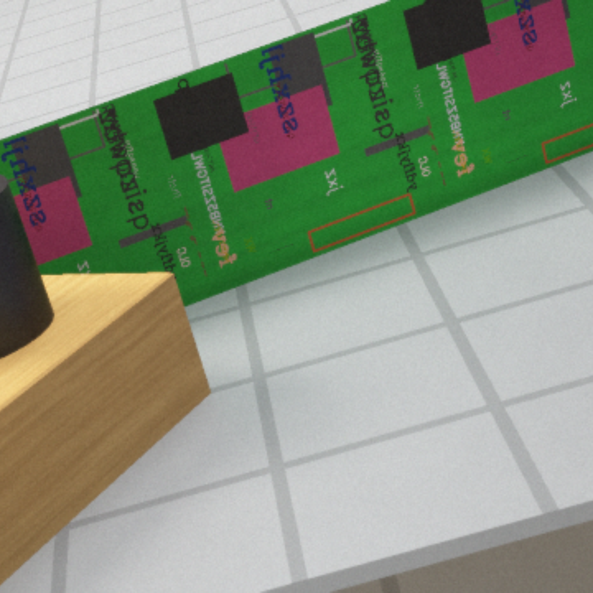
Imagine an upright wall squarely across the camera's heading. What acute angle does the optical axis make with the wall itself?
About 68 degrees
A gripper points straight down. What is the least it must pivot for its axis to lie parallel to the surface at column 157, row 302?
About 0 degrees
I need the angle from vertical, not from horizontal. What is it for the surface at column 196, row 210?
About 0 degrees
